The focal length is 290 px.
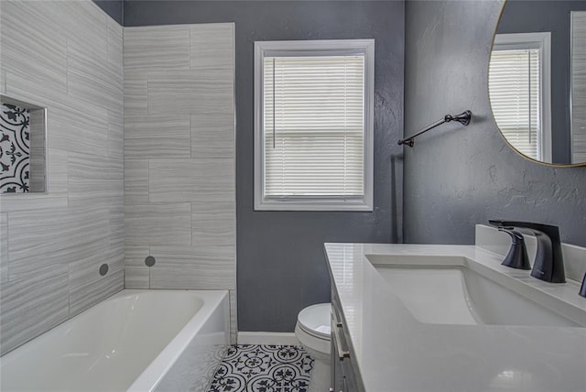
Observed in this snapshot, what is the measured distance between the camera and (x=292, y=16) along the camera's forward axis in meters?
2.08

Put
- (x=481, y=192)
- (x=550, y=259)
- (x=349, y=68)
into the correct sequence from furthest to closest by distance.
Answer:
(x=349, y=68) → (x=481, y=192) → (x=550, y=259)

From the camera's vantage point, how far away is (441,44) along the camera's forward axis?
60.1 inches

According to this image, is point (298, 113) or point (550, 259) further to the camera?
point (298, 113)

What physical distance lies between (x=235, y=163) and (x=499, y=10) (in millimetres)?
1624

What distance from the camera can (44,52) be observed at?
1476 millimetres

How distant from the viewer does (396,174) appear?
82.4 inches

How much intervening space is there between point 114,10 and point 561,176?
2.66 metres

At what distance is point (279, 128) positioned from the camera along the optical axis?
212cm

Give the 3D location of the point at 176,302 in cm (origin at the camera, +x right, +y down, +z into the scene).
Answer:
(-80, 73, 201)

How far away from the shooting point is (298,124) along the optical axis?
212 centimetres

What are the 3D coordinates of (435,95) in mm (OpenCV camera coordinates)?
(781, -550, 1614)

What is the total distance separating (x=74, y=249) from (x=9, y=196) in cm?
49

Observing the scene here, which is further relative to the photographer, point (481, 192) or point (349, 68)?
point (349, 68)

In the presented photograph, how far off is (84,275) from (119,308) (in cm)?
32

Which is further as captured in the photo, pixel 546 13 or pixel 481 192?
pixel 481 192

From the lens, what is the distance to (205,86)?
210 centimetres

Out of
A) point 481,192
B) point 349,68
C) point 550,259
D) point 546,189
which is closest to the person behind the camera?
point 550,259

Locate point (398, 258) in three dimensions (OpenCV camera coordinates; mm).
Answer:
(375, 222, 1044)

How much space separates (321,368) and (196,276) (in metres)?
1.05

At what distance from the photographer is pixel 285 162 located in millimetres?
2123

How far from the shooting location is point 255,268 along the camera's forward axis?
2.14 meters

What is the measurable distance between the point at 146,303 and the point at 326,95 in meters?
1.91
